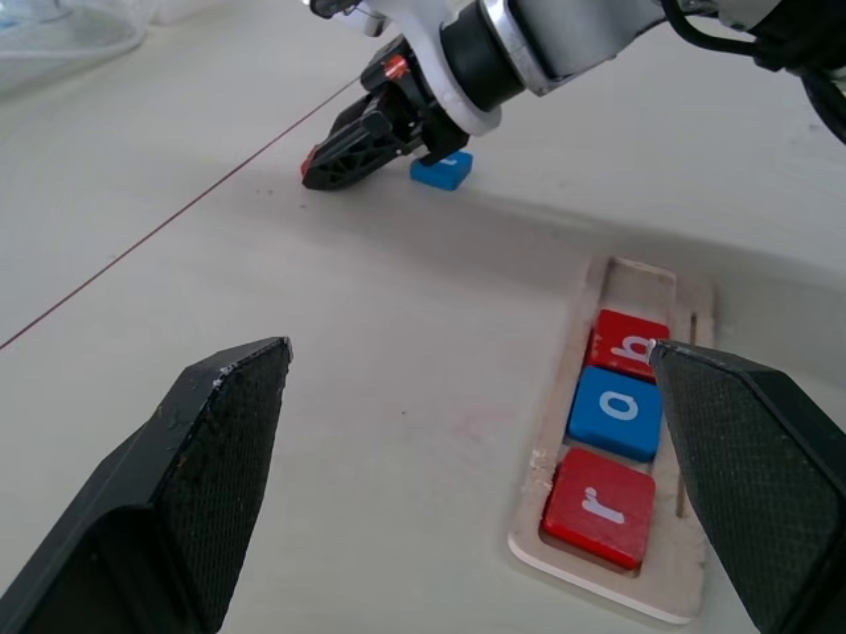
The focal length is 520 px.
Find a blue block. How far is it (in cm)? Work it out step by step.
Location: (439, 169)
Endpoints: (414, 180), (471, 167)
Size in pixels = √((471 − 414)² + (180 − 167)²) = 58 px
Actual size ≈ 3.6 cm
Distance from the camera = focal length × actual size ÷ size in pixels = 520 × 3.6 ÷ 58 = 32.3 cm
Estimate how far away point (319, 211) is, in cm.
29.3
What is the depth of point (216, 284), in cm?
25.0
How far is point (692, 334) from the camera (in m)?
0.232
